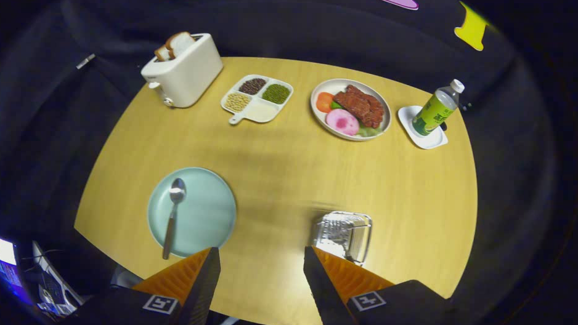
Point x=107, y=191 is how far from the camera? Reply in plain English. Point x=107, y=191 appears at a camera distance of 38.6 cm.
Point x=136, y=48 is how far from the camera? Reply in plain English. Point x=136, y=48 appears at a camera distance of 50.9 cm.
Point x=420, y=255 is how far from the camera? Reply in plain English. Point x=420, y=255 appears at a camera distance of 31.1 cm.
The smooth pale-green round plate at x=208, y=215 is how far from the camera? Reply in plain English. The smooth pale-green round plate at x=208, y=215 appears at a camera distance of 36.3 cm.
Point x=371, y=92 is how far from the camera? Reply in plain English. Point x=371, y=92 appears at a camera distance of 49.5 cm.
